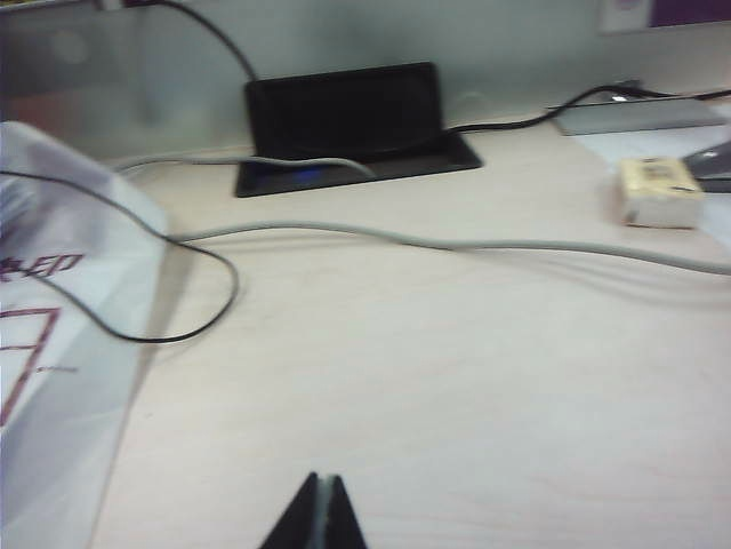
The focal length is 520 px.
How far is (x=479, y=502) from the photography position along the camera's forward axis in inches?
9.28

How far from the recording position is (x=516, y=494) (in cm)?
23.7

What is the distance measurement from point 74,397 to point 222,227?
220 mm

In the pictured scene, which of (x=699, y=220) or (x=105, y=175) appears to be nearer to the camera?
(x=699, y=220)

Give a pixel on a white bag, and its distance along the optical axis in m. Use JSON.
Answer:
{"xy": [46, 344], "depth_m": 0.316}

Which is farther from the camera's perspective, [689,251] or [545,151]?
[545,151]

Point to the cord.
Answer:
(457, 243)

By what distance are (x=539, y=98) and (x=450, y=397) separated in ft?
1.676

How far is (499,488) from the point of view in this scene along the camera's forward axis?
0.241 m

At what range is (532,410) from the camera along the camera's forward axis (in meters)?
0.276

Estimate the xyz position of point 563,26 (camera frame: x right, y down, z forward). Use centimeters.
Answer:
(22.5, -29.7, 62.2)

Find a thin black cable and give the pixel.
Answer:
(174,339)

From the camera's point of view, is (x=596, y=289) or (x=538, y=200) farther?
(x=538, y=200)

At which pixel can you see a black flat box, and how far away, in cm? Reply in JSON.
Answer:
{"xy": [344, 114], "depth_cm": 60.3}

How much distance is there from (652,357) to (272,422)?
219 mm

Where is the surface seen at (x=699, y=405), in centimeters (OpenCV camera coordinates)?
(16.8, 6.7, 26.9)

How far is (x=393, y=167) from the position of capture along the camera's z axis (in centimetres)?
56.4

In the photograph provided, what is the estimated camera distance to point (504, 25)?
61.5 centimetres

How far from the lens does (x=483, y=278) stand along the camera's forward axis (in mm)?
379

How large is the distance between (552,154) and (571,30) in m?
0.186

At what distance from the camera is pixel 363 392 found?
297 millimetres
